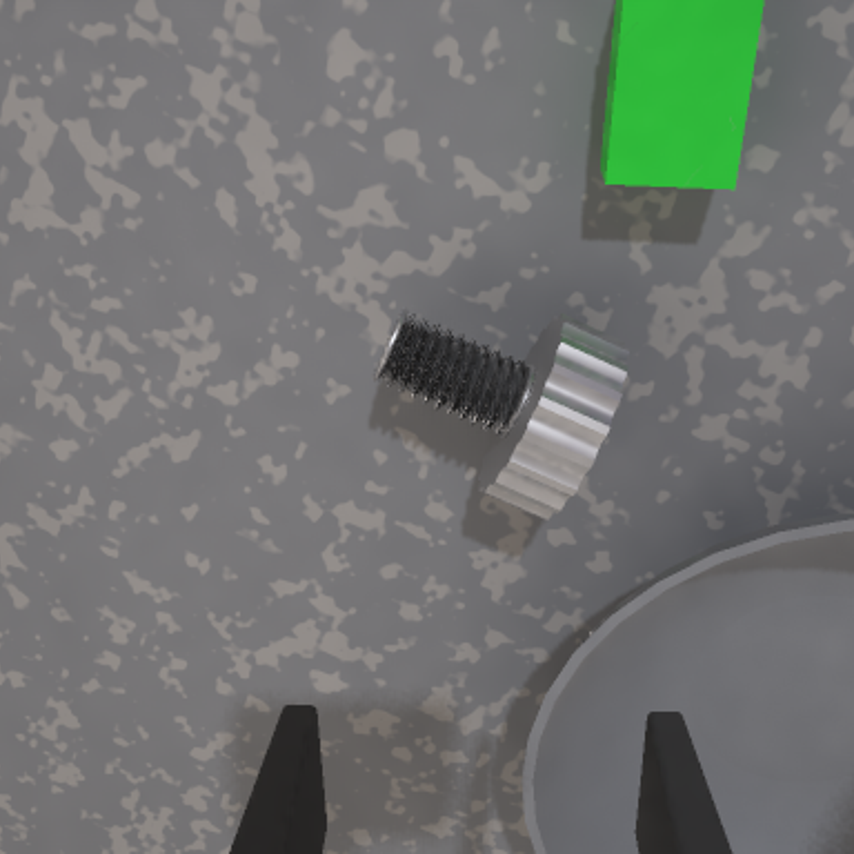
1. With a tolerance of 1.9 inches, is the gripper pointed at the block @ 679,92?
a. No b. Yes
a.
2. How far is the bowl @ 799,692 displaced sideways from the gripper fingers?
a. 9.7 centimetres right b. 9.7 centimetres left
a.
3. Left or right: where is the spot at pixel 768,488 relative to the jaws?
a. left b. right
b.
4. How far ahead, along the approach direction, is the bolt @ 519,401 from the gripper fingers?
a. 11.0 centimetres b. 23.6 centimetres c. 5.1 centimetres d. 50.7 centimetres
a.
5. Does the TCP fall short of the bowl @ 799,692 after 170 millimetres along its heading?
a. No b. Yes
a.
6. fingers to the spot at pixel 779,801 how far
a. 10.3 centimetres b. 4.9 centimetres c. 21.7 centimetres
c.
